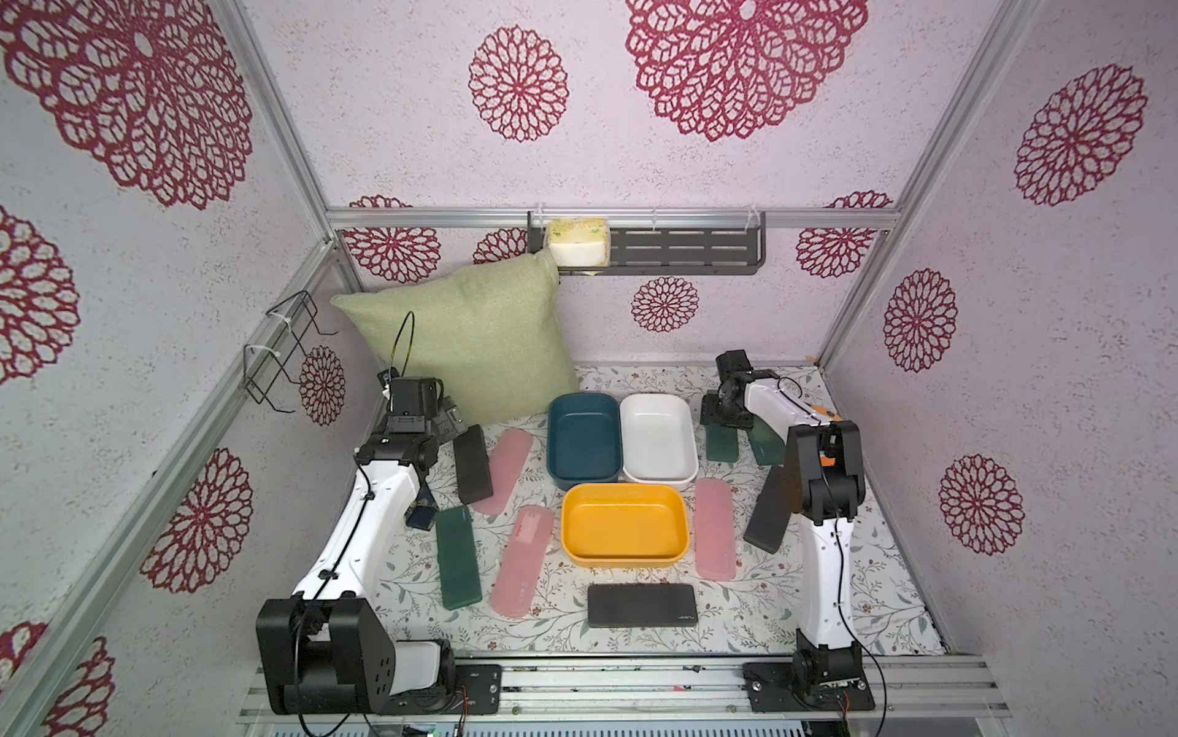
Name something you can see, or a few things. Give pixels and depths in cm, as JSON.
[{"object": "yellow storage box", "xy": [604, 525], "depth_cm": 94.7}, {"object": "pink pencil case", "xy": [715, 551], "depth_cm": 90.8}, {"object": "yellow white sponge", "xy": [578, 241], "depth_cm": 91.7}, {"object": "pink pencil case", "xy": [517, 576], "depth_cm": 87.6}]
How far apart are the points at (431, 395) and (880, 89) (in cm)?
92.3
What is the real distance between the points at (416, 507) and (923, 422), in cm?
106.4
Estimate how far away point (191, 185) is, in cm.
64.3
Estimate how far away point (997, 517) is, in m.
0.76
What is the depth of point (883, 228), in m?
0.97
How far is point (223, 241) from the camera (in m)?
0.70
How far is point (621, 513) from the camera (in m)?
0.97
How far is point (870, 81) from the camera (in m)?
0.79
